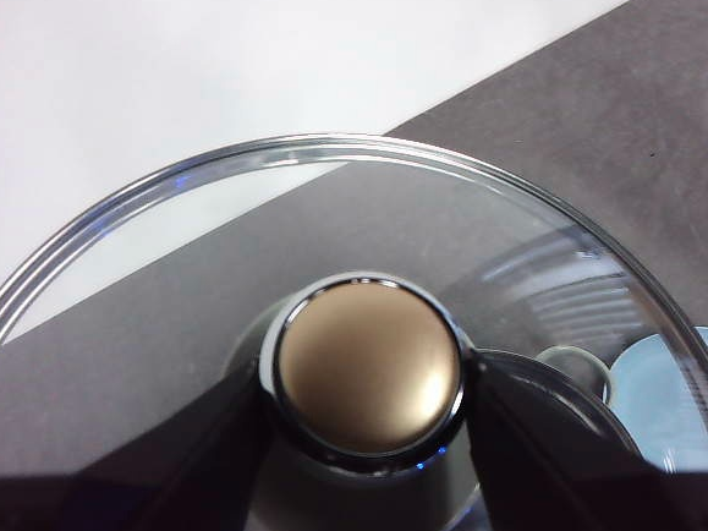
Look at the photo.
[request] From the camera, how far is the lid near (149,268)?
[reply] approx. 77.8 cm
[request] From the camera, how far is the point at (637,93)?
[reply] approx. 81.1 cm
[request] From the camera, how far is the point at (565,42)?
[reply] approx. 91.1 cm
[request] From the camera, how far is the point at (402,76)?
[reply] approx. 81.3 cm
